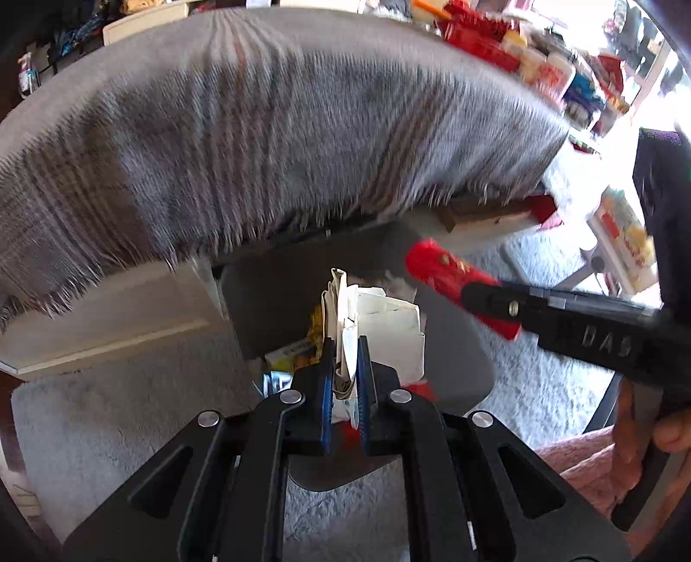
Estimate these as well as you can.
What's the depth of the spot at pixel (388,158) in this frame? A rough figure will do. Depth: 19 cm.
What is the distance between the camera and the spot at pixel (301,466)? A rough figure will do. I'd say 15 cm.
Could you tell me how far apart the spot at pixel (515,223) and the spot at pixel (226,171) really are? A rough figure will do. Close to 73 cm.
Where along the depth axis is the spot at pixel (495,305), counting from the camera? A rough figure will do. That's 12 cm.
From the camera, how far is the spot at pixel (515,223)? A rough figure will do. Looks like 62 cm.
